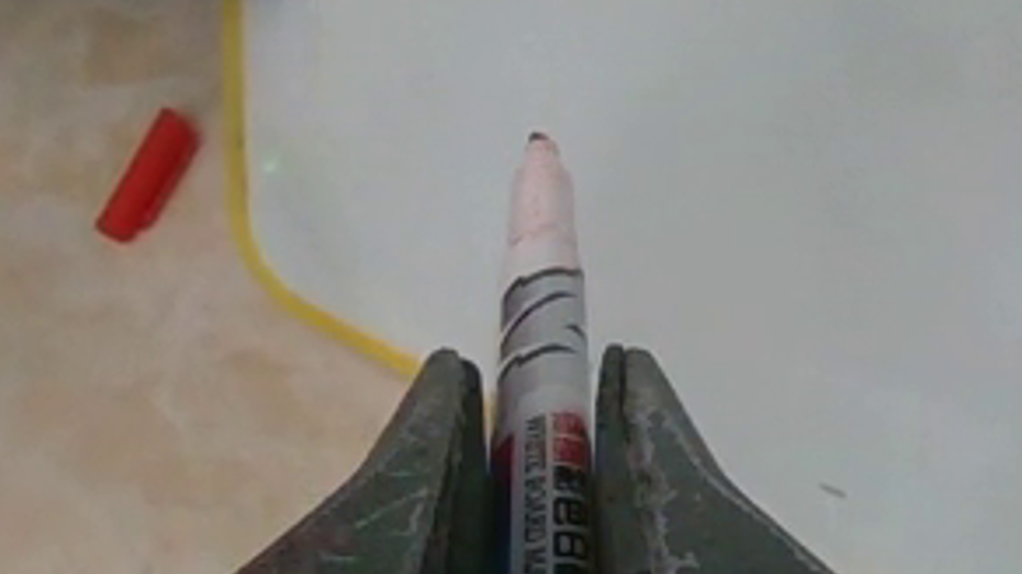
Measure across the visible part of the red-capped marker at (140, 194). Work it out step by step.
True size ~ 4.1 cm
Opposite edges: (115, 239), (185, 117)
Size in the image = sqrt((185 - 115)**2 + (239 - 117)**2) = 141 px
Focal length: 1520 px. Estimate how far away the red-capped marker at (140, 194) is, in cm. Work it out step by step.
Depth = focal length * true size / size in the image = 1520 * 4.1 / 141 = 44.2 cm
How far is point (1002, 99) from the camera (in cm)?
26.6
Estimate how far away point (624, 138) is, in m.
0.316
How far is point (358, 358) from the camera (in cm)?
41.5
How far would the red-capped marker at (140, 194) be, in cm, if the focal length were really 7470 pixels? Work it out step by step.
Depth = focal length * true size / size in the image = 7470 * 4.1 / 141 = 217.2 cm
